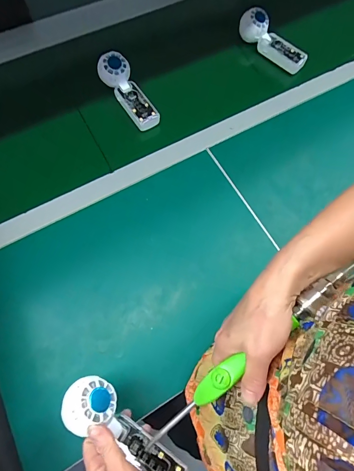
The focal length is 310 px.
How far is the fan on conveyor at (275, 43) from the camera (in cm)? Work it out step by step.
Opposite edges: (242, 14), (298, 71)
Real size ≈ 18.0 cm
Apparent size = sqrt((298 - 242)^2 + (71 - 14)^2) = 80 px
Depth = focal length * real size / apparent size = 310 * 18.0 / 80 = 69.8 cm
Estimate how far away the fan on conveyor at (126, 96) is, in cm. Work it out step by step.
Opposite edges: (103, 53), (149, 130)
Real size ≈ 17.6 cm
Apparent size = sqrt((149 - 103)^2 + (130 - 53)^2) = 90 px
Depth = focal length * real size / apparent size = 310 * 17.6 / 90 = 60.6 cm
